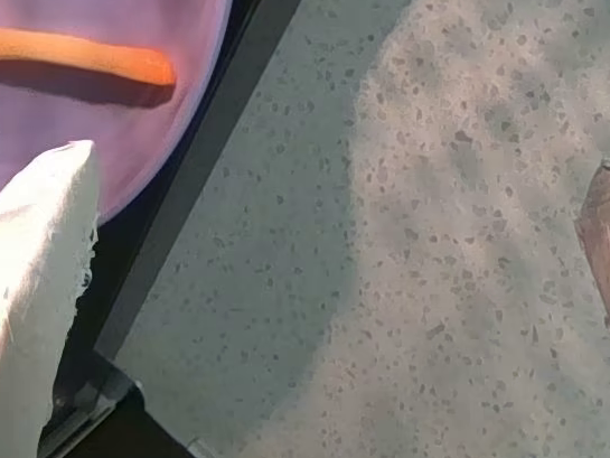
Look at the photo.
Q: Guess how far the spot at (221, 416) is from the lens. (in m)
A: The camera is 0.324 m from the spot at (221, 416).
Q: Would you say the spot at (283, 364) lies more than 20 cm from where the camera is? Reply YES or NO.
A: YES
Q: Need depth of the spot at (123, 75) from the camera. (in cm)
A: Estimated at 18.4 cm.
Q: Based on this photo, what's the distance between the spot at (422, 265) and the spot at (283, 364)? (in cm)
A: My estimate is 7.8 cm.
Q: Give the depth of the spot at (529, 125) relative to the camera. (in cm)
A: 22.6 cm or so.
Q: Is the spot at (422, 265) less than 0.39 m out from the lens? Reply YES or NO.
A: YES
